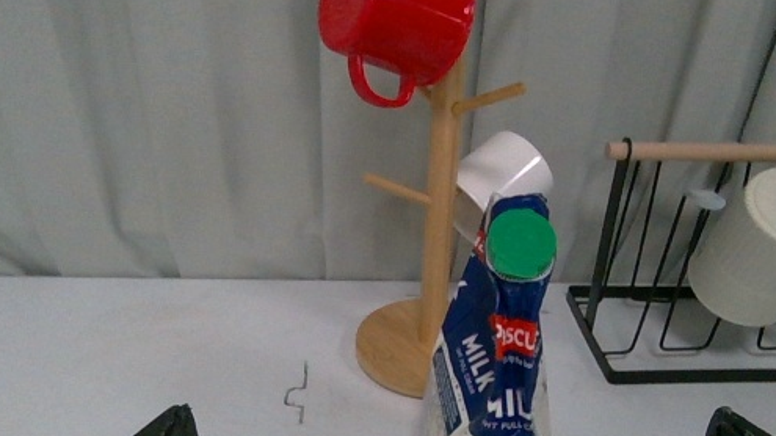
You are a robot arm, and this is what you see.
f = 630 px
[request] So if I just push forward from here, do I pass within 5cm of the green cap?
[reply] no
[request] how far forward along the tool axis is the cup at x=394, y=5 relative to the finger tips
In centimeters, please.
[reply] About 29.5cm, forward only.
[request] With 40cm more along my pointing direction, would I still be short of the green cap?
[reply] no
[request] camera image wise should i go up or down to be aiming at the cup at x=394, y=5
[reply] Up, toward the cup at x=394, y=5.
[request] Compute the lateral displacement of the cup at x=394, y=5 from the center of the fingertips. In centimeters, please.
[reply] Probably 0.2cm left.
